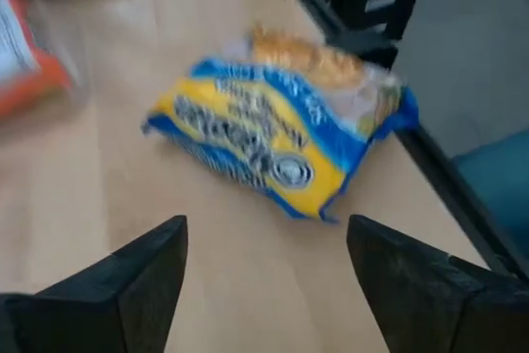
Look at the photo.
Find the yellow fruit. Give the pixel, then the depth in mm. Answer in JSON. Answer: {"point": null, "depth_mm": null}
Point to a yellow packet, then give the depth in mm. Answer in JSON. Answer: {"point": [278, 132], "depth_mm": 167}
